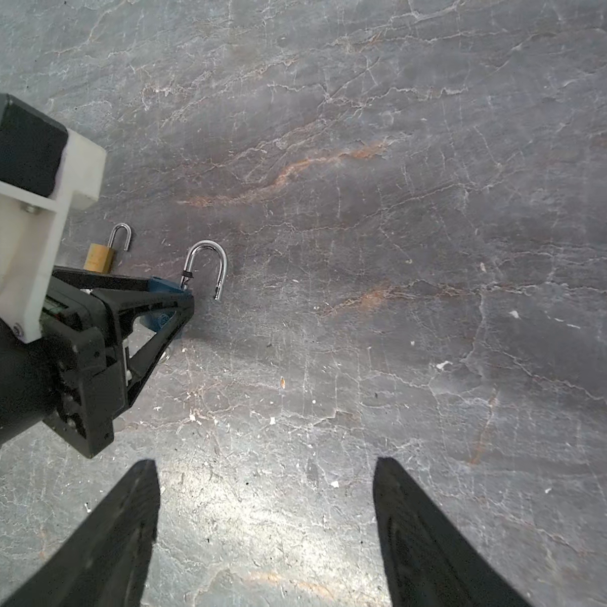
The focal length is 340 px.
1. Checking alignment with the brass padlock seen at x=100, y=256: does the arm go left or right?
left
2. If the end effector travels 130 millimetres straight along where it's pointed, does it stop short of the brass padlock seen at x=100, y=256?
Yes.
